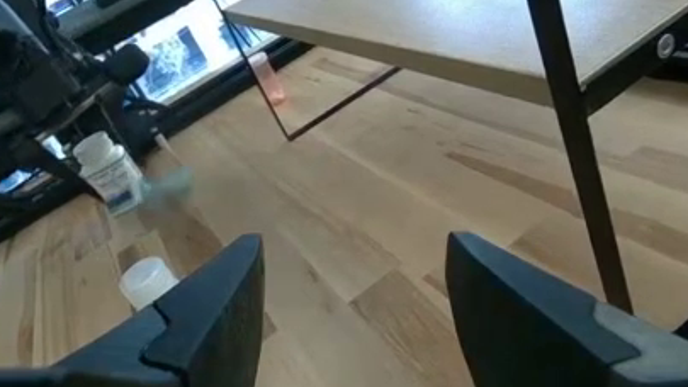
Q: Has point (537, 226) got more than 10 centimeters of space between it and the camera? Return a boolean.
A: true
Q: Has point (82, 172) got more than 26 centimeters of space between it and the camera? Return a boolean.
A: true
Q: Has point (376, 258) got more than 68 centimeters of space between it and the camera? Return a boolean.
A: false
